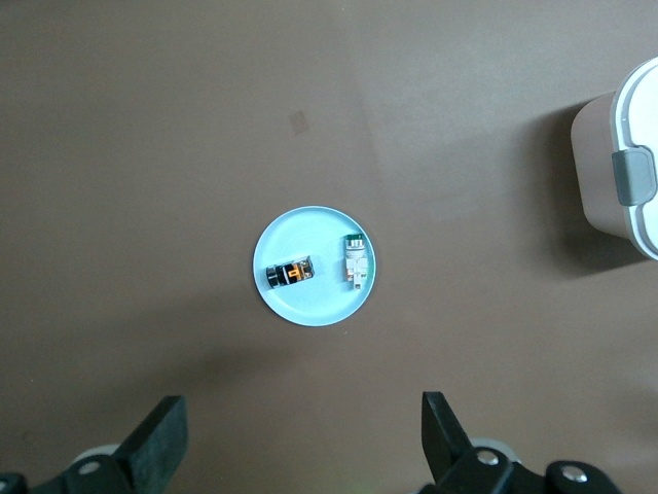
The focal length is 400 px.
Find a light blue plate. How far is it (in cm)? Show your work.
Position in the image: (308, 231)
Endpoints: (271, 223), (358, 309)
Span in the image = √((358 − 271)² + (309 − 223)²) = 122 px
Actual span ≈ 18.6 cm
Distance = focal length × actual span / span in the image = 400 × 18.6 / 122 = 61.0 cm
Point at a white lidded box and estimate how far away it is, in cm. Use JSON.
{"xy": [626, 166], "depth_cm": 44.3}
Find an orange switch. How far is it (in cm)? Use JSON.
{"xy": [291, 273], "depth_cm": 59.7}
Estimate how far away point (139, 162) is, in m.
0.596
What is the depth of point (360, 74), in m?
0.574
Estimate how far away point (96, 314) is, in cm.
63.2
